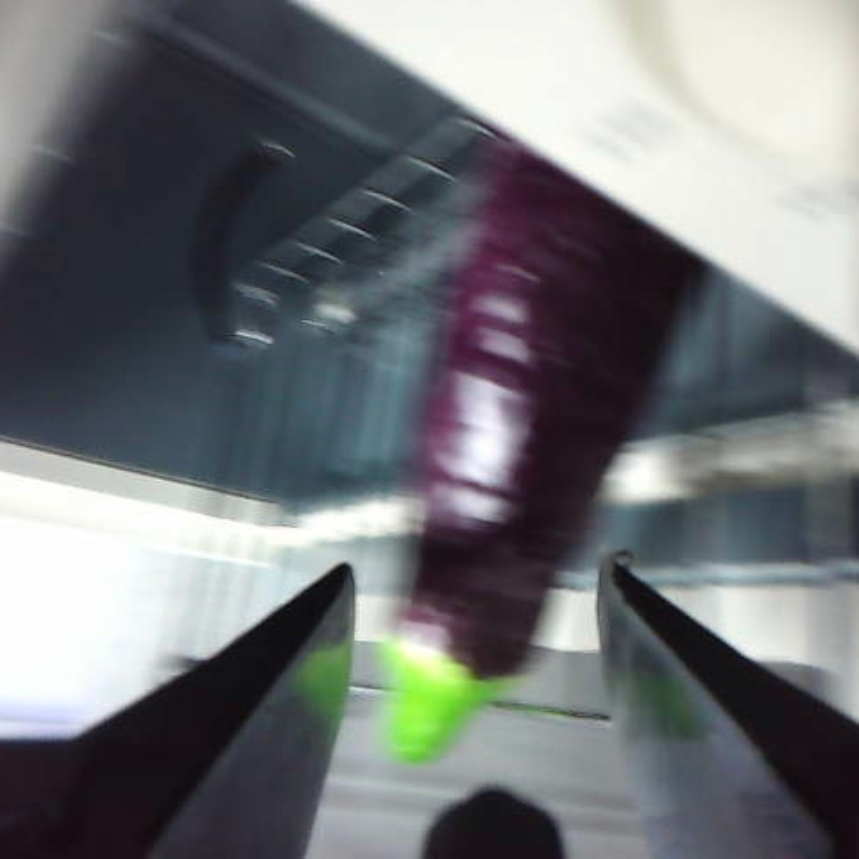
Query: In the wrist view, how should the gripper be shifted to sit in line with the eggplant at <487, 555>?
Result: right 0.001 m / up 0.001 m
Query: What's the along-axis gap between the gripper tips and the eggplant at <487, 555>?
Result: about 0.007 m
